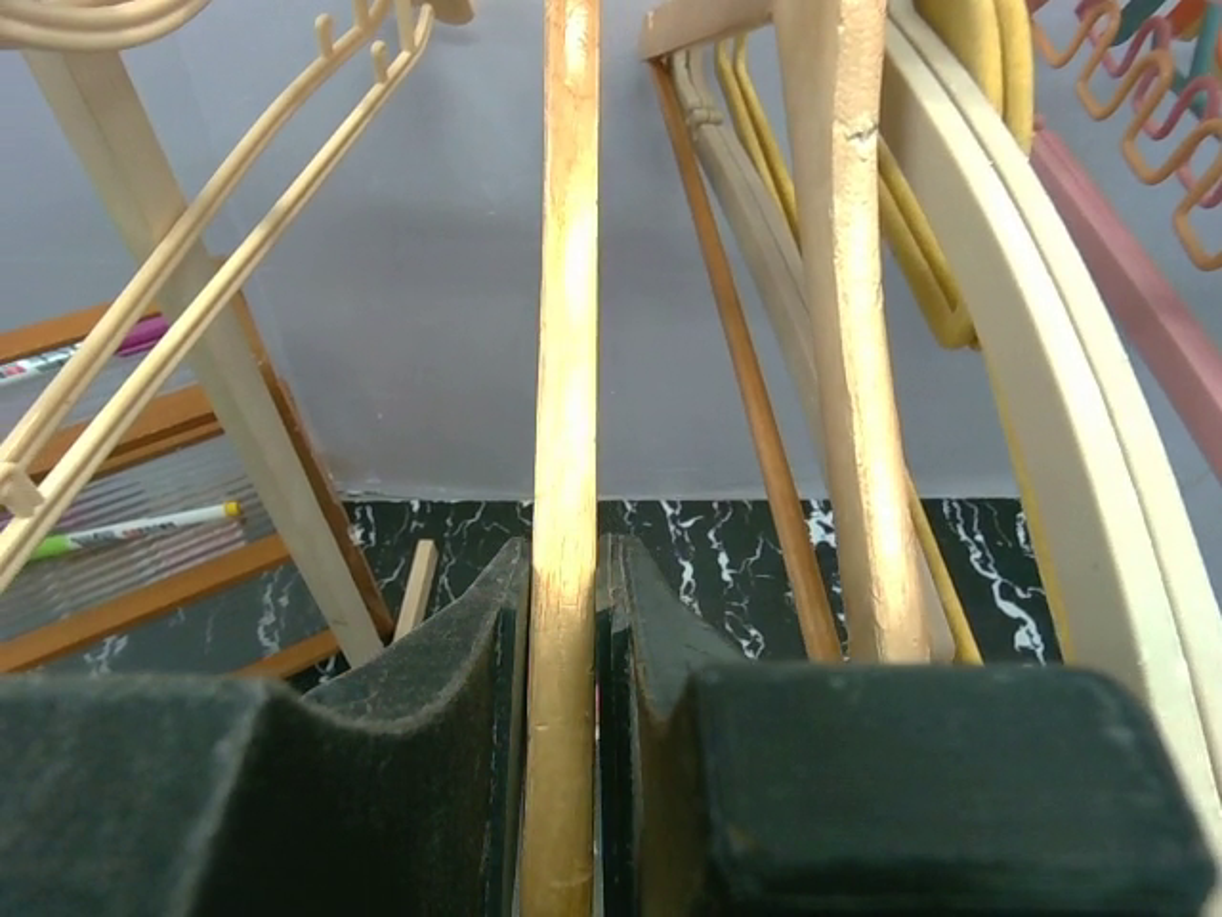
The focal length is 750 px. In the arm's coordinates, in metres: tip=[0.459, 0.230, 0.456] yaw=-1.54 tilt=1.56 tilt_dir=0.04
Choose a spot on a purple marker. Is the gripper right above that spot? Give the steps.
Purple marker: pixel (35, 363)
Spot straight below the gripper: (571, 550)
Error right in the picture ~ -0.277 m
Error up in the picture ~ 0.196 m
Picture right, in the arm's axes = (cos(yaw), sin(yaw)) = (cos(-1.54), sin(-1.54)) = (0.031, -1.000)
Picture up, in the arm's axes = (-sin(yaw), cos(yaw)) = (1.000, 0.031)
Move = error right * picture right + error up * picture up = -0.277 * (0.031, -1.000) + 0.196 * (1.000, 0.031) = (0.187, 0.283) m
Target = tip + move = (0.459, 0.230) + (0.187, 0.283) = (0.646, 0.513) m
Distance to move = sqrt(0.187**2 + 0.283**2) = 0.339 m
Lined up (within 0.02 m)? 0.339 >= 0.02, so no
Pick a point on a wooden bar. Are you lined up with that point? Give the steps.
Wooden bar: pixel (155, 600)
Spot straight below the gripper: (571, 550)
Error right in the picture ~ -0.263 m
Error up in the picture ~ 0.141 m, ignoring height (the point only appears below the landing spot because of the viewpoint)
Picture right, in the arm's axes = (cos(yaw), sin(yaw)) = (cos(-1.54), sin(-1.54)) = (0.031, -1.000)
Picture up, in the arm's axes = (-sin(yaw), cos(yaw)) = (1.000, 0.031)
Move = error right * picture right + error up * picture up = -0.263 * (0.031, -1.000) + 0.141 * (1.000, 0.031) = (0.133, 0.267) m
Target = tip + move = (0.459, 0.230) + (0.133, 0.267) = (0.592, 0.497) m
Distance to move = sqrt(0.133**2 + 0.267**2) = 0.298 m
Lined up (within 0.02 m)? 0.298 >= 0.02, so no
